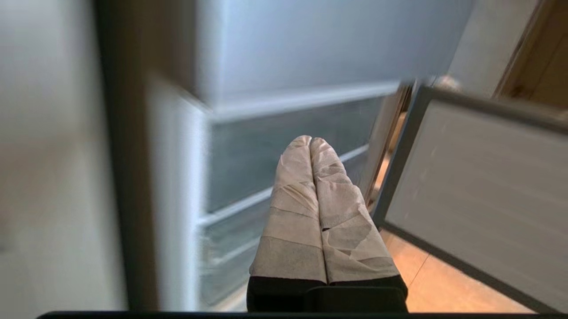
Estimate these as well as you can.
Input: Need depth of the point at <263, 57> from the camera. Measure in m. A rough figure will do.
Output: approx. 0.21 meters
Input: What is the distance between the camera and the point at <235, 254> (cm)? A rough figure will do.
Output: approx. 45 centimeters
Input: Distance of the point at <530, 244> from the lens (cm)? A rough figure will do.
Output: approx. 53 centimeters
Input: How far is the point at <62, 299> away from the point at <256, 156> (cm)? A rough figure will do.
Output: approx. 25 centimeters
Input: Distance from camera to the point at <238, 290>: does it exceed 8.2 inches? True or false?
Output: true
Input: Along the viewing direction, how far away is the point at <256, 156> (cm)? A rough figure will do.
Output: approx. 40 centimeters
